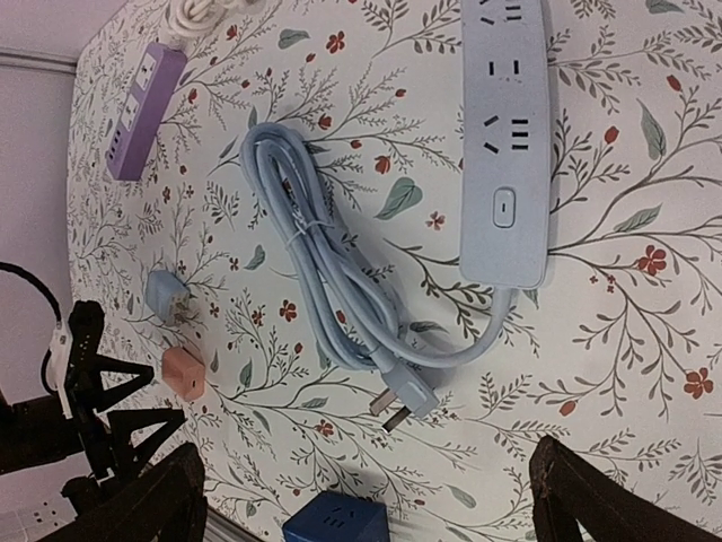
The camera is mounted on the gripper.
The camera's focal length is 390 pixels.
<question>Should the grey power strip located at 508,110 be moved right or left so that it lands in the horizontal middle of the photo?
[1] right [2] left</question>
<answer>2</answer>
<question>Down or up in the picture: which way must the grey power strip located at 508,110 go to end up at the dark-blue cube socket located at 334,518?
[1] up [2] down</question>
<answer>2</answer>
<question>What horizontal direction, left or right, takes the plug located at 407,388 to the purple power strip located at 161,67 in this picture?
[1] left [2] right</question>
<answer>1</answer>
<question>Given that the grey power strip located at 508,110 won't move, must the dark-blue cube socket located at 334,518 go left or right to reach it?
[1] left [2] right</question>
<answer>2</answer>
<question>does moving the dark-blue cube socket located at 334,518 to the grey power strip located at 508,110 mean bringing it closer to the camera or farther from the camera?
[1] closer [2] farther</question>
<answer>1</answer>
